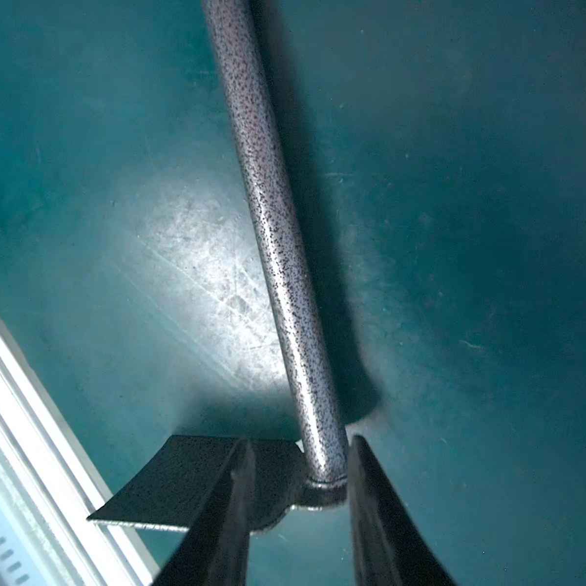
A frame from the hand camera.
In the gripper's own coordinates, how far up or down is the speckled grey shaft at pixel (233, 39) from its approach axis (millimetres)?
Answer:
115mm up.
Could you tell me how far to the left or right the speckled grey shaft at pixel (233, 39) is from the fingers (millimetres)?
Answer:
29mm to the left.
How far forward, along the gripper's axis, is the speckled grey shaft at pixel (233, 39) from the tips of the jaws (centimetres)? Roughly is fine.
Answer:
12cm.
